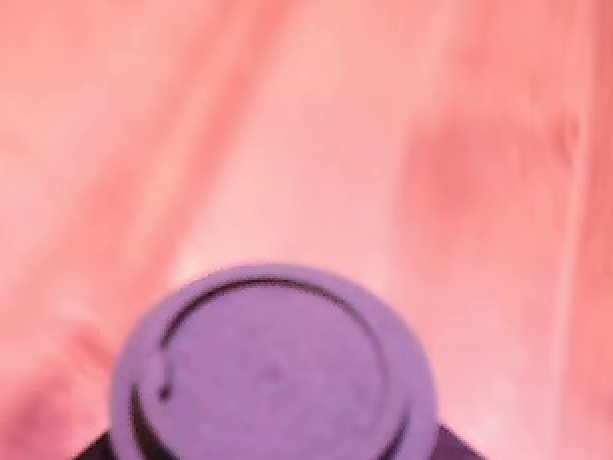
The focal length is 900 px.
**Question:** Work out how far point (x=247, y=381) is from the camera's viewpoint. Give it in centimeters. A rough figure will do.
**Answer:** 10 cm

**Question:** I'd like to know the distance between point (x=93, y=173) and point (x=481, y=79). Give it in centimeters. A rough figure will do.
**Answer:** 15 cm

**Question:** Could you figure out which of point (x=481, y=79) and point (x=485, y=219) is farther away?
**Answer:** Point (x=481, y=79)

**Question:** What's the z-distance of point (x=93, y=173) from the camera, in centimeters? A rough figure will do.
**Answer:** 29 cm

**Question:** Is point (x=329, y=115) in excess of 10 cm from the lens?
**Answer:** Yes

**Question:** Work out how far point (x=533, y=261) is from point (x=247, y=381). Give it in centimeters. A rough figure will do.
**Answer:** 20 cm

